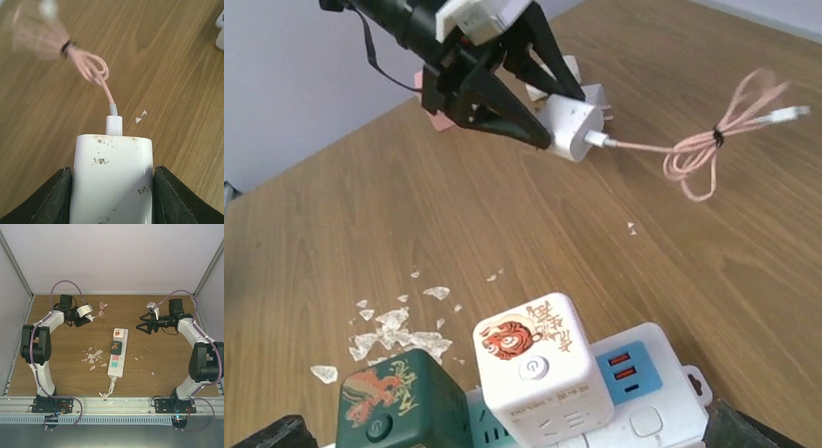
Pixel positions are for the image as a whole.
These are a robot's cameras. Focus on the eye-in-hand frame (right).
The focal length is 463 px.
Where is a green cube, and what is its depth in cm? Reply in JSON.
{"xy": [401, 427], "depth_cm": 22.7}
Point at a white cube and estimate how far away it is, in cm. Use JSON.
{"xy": [541, 368], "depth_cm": 21.8}
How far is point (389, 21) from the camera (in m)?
0.31
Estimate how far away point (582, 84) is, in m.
0.54
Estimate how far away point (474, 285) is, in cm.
40.0
